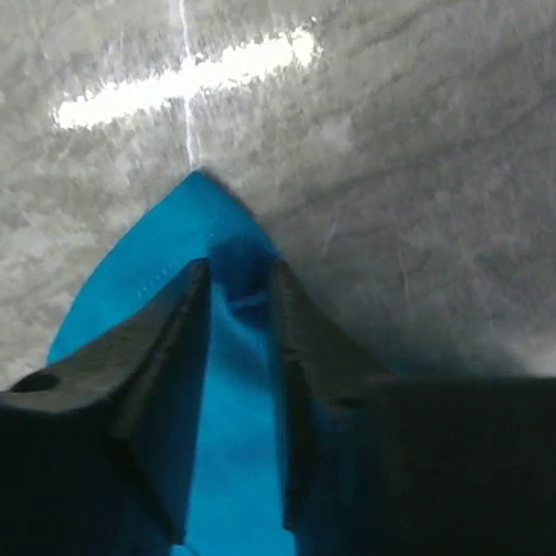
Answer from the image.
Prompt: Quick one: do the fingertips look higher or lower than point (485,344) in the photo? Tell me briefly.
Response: In the photo, the fingertips appear higher than point (485,344).

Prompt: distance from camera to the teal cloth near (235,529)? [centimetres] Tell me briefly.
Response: I'd estimate 18.7 cm.

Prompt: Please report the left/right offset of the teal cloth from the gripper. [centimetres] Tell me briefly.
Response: Looks like 0.2 cm left.

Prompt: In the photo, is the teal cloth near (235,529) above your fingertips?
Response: No.

